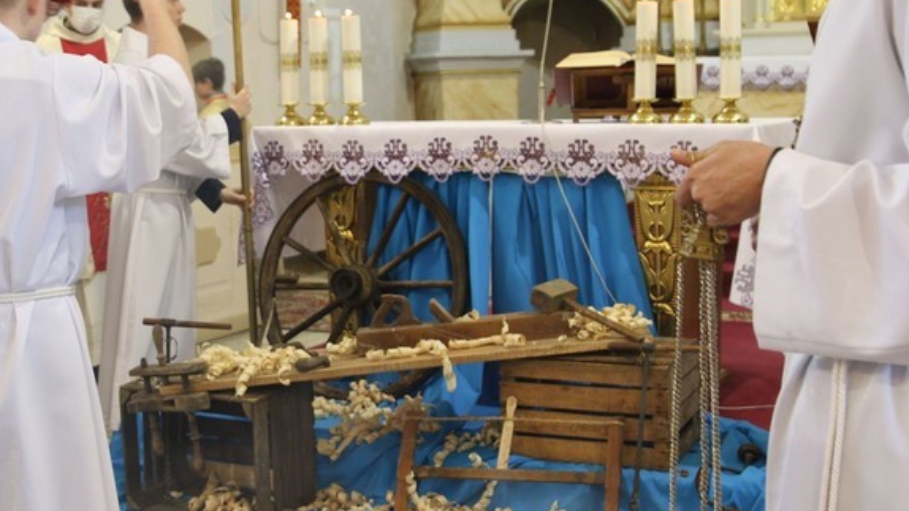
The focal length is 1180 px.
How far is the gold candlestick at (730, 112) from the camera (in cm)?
443.4
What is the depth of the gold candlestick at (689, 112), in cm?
443.0
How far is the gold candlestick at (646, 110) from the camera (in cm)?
453.5
